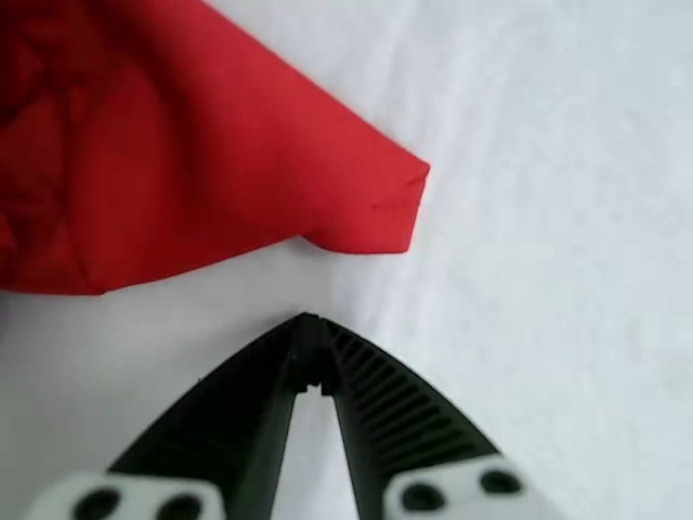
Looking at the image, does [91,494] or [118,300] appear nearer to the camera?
[91,494]

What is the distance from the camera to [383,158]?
120 millimetres

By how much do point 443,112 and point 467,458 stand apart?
0.253 ft

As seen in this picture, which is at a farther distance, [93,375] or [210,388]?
[93,375]

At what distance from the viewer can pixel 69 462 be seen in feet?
0.479

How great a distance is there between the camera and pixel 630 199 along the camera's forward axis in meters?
0.119

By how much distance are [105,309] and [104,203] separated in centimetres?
3.6

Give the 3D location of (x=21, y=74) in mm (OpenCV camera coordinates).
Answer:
(-76, -43, 114)

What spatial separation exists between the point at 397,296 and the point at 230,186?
5.2 cm

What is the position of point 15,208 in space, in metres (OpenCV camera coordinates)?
(-0.080, -0.012, 0.119)

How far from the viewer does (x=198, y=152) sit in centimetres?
11.4

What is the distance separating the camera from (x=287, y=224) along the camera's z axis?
0.120 meters

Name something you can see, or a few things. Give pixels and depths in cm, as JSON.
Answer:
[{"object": "red shirt", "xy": [183, 141], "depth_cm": 11.5}]

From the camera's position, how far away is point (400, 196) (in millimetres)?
123

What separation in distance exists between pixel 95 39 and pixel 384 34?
67mm

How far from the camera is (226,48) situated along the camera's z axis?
11.0cm

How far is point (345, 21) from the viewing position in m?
0.115
